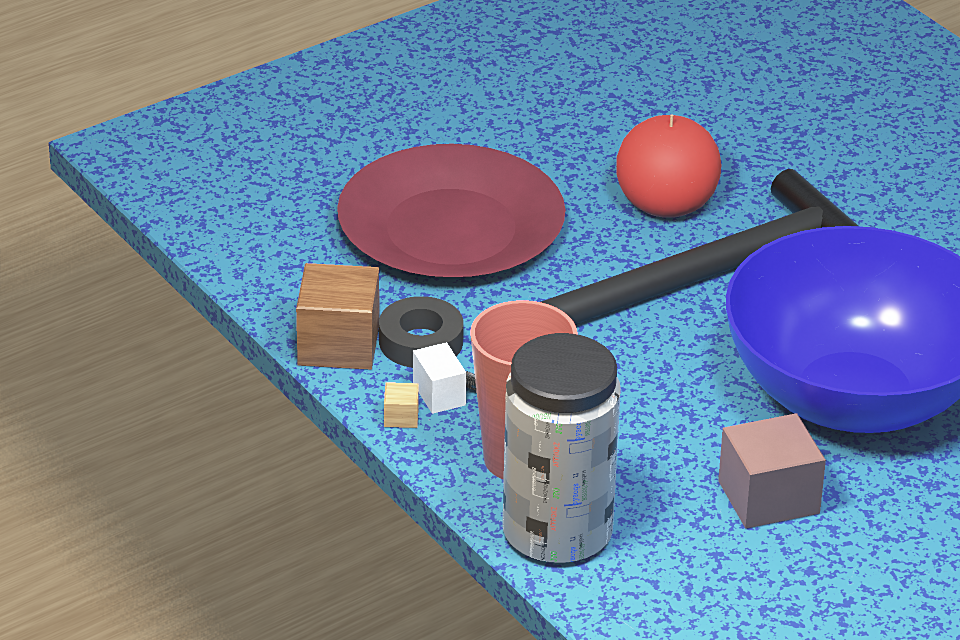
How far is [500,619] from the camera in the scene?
9.773 feet

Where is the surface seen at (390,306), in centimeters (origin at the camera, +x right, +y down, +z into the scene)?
(-6.7, -1.0, 232.3)

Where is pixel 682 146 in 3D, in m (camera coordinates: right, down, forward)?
(0.156, -0.133, 2.403)

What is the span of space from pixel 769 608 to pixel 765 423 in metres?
0.142

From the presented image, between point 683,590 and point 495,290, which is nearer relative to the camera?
point 683,590

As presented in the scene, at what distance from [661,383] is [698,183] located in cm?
19.8

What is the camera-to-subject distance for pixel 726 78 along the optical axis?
8.555 ft

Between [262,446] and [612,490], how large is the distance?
1105 millimetres

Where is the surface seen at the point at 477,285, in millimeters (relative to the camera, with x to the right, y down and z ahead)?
(-2, -26, 2377)

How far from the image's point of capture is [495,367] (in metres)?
2.127

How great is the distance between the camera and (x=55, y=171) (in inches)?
99.67

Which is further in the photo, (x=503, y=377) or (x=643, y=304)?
(x=643, y=304)

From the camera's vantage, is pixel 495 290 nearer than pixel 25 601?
Yes

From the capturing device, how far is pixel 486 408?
216.3 centimetres

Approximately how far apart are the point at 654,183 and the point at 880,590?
431 mm

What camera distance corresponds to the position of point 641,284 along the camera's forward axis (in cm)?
234.6

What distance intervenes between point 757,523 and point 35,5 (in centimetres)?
189.8

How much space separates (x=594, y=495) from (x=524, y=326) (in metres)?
0.151

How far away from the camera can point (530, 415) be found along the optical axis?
2.053 m

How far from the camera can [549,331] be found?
217.9 centimetres

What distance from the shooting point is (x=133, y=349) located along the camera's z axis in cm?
329.7

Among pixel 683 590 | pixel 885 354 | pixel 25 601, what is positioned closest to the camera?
pixel 683 590

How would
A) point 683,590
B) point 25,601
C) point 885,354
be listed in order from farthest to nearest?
point 25,601 > point 885,354 > point 683,590
